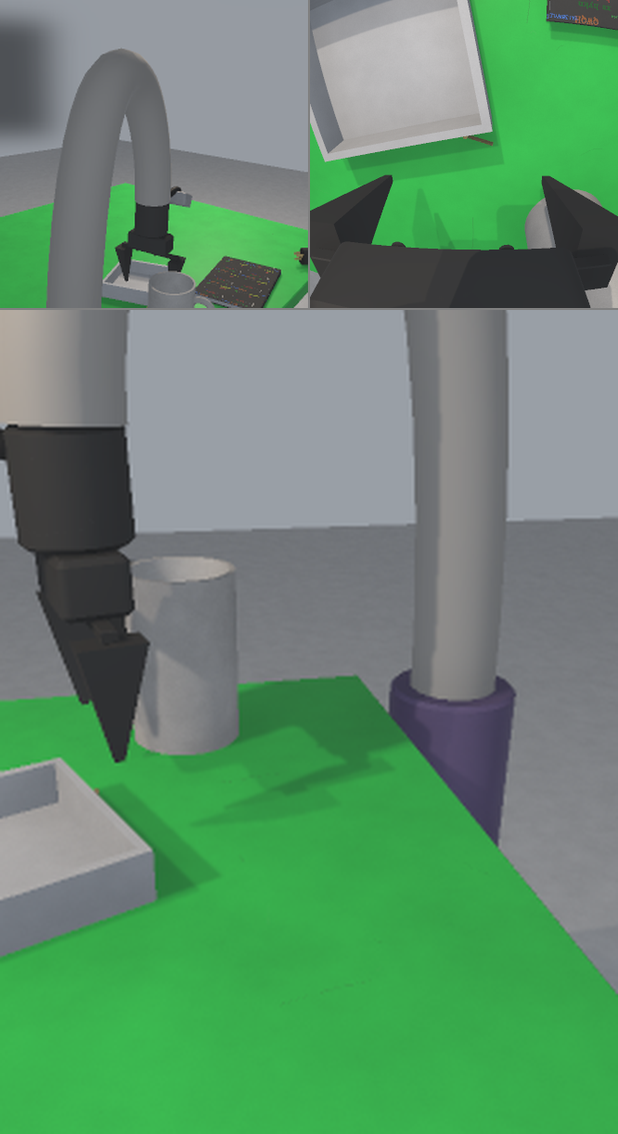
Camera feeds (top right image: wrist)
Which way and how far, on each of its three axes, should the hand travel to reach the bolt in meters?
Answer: right by 0.01, up by 0.01, forward by 0.04
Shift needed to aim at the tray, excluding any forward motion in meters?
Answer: left by 0.05, up by 0.07
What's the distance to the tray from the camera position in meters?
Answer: 0.16
